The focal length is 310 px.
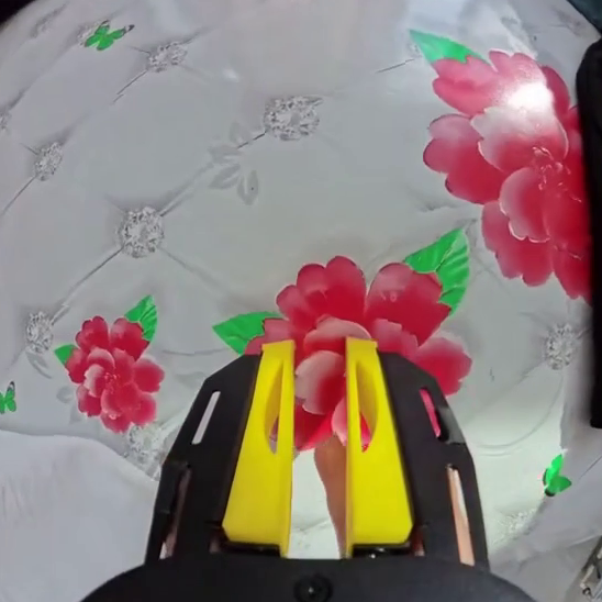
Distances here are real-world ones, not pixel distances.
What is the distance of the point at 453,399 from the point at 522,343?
60 millimetres

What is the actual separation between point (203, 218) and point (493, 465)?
249 millimetres

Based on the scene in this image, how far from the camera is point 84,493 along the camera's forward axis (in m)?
0.18

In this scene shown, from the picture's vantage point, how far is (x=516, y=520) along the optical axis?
161 millimetres

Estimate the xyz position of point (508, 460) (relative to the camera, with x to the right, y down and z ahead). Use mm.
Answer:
(146, 105, 166)

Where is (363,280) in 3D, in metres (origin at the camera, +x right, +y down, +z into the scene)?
(0.035, -0.012, 0.175)

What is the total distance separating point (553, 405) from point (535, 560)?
158 mm

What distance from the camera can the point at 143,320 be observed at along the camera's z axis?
0.595 ft

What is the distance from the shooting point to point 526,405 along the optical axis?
168mm

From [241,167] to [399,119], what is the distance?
103mm

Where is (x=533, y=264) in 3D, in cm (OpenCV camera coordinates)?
(15.1, -3.0, 16.9)

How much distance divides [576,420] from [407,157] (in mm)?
223

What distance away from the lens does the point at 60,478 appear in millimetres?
178

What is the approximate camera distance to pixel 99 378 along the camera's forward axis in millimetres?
182

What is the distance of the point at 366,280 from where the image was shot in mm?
175

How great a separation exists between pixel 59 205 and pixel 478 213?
286 millimetres

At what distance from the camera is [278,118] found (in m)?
0.18

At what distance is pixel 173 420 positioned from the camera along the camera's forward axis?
0.587ft
